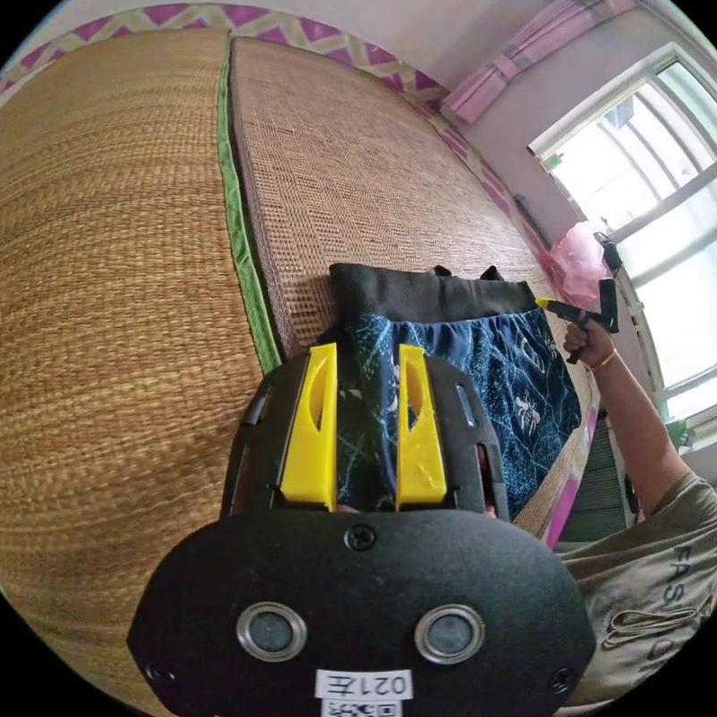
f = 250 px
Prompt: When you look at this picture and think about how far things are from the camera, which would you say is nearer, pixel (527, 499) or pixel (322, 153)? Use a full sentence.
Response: Weighing pixel (527, 499) against pixel (322, 153) for camera distance, the nearer is pixel (527, 499).

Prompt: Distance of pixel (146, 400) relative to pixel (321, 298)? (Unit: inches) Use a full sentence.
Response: A straight line from pixel (321, 298) to pixel (146, 400) would be 8.1 inches long.

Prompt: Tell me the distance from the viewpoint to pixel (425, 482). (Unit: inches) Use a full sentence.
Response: Looking through the camera, pixel (425, 482) is about 2.6 inches away.

